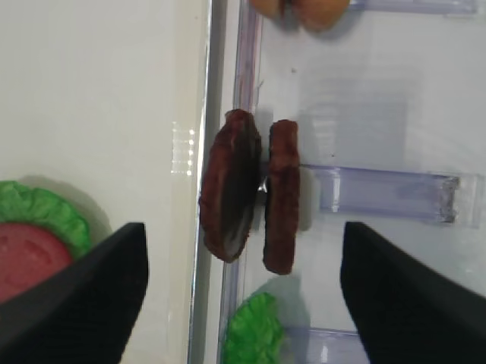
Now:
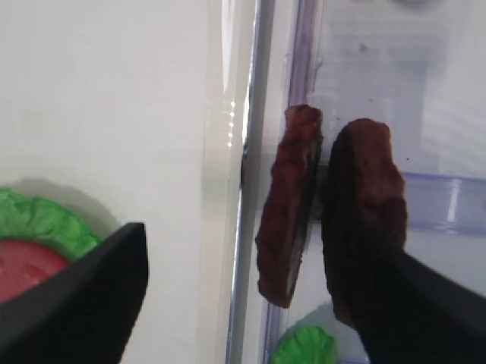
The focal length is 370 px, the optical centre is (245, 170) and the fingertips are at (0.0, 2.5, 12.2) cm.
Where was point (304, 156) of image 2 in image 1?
[231, 141]
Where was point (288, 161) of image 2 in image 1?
[220, 144]
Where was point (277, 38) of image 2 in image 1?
[227, 64]
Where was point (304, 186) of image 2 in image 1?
[232, 163]
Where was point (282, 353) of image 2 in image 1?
[237, 318]
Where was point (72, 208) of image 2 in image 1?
[64, 196]
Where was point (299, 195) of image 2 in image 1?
[226, 167]
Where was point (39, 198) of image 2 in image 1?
[38, 188]
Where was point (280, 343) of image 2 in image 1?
[237, 311]
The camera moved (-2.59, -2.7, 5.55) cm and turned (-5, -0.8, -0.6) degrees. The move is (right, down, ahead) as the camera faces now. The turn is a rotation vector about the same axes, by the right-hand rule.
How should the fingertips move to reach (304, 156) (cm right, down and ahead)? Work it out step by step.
In image 1: (231, 141)
Lens distortion: small
With the camera's turn undone = (231, 141) rotated by (5, 0.8, 0.6) degrees = (237, 108)
Disparity in x = 237 - 304 = -67 px
Pixels from centre = 237 - 245 = -8 px
Depth = (focal length * move right - pixels from centre * move ahead) / disparity = (370 * (-2.59) - (-8) * 5.55) / (-67) = (-958.3 - (-44.4)) / (-67) = -913.9 / (-67) = 13.6 cm
Right of the camera = (x - centre x) * depth / focal length = (304 - 245) * 13.6 / 370 = 2.2 cm
Down from the camera = (y - centre y) * depth / focal length = (156 - 170) * 13.6 / 370 = -0.5 cm
Offset = (right, down, depth) - fingertips = (2.2, -0.5, 13.6) - (0.0, 2.5, 12.2) = (2.2, -3.0, 1.4) cm
If I closed now, would that point be between the fingertips? no
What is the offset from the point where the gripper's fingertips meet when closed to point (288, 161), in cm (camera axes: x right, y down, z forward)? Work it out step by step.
In image 1: (220, 144)
Lens distortion: small
With the camera's turn undone = (220, 144) rotated by (5, 0.8, 0.6) degrees = (225, 111)
Disparity in x = 225 - 288 = -63 px
Pixels from centre = 225 - 245 = -20 px
Depth = (focal length * move right - pixels from centre * move ahead) / disparity = (370 * (-2.59) - (-20) * 5.55) / (-63) = (-958.3 - (-111)) / (-63) = -847.3 / (-63) = 13.4 cm
Right of the camera = (x - centre x) * depth / focal length = (288 - 245) * 13.4 / 370 = 1.6 cm
Down from the camera = (y - centre y) * depth / focal length = (161 - 170) * 13.4 / 370 = -0.3 cm
Offset = (right, down, depth) - fingertips = (1.6, -0.3, 13.4) - (0.0, 2.5, 12.2) = (1.6, -2.8, 1.2) cm
If I closed now, would that point be between the fingertips? no
